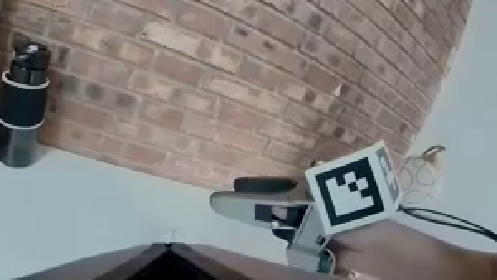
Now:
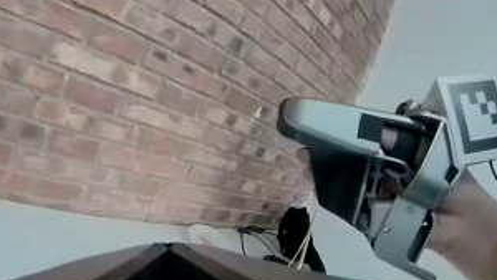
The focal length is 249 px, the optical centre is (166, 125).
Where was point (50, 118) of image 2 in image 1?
[142, 89]
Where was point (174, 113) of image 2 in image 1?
[254, 87]
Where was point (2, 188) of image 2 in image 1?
[96, 150]
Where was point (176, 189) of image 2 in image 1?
[253, 162]
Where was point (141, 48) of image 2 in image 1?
[224, 26]
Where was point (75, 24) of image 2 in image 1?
[164, 5]
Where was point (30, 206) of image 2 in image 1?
[120, 167]
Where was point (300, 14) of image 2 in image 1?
out of view
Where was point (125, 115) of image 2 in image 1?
[208, 88]
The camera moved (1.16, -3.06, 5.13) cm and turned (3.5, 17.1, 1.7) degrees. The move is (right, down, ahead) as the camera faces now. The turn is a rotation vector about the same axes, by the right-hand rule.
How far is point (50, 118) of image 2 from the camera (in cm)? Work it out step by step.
Same point in image 1: (142, 89)
Lens distortion: too large to triangulate
Depth ≈ 47.5 cm
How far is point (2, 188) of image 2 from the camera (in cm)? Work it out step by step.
Same point in image 1: (96, 150)
Lens distortion: too large to triangulate
Depth ≈ 47.9 cm
